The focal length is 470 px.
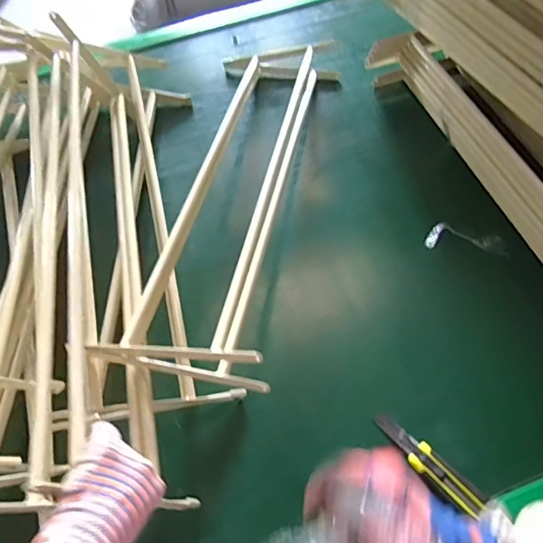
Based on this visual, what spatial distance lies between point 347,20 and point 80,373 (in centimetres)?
102.9

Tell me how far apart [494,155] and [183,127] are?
550 mm

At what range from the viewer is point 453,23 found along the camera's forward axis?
0.755m

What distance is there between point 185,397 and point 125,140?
432 millimetres

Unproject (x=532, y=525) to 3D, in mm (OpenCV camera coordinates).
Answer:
(208, 203, 379)

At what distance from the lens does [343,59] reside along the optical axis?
38.68 inches

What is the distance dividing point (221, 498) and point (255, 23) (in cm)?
98.4

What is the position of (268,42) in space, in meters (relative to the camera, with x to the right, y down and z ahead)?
(-0.008, -0.520, 1.079)

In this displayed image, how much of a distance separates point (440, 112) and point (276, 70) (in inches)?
13.90

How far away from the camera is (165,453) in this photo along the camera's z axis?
58.1 centimetres

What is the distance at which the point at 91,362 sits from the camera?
0.540 meters

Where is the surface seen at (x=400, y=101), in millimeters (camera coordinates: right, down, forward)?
(259, -344, 958)

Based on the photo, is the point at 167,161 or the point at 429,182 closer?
the point at 167,161

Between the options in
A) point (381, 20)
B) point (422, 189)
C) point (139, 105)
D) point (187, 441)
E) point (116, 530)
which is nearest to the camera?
point (116, 530)

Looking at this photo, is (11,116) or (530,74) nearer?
(530,74)

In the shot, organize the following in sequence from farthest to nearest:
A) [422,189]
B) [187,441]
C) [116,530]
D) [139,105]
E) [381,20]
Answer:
[381,20], [422,189], [139,105], [187,441], [116,530]

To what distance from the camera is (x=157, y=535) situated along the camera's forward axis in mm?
537

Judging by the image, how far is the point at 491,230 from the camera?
0.874m

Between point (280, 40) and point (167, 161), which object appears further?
point (280, 40)

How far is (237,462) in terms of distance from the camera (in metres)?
0.570

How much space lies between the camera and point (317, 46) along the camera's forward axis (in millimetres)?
974

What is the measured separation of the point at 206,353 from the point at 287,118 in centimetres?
43.3

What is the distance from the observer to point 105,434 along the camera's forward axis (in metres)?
0.400
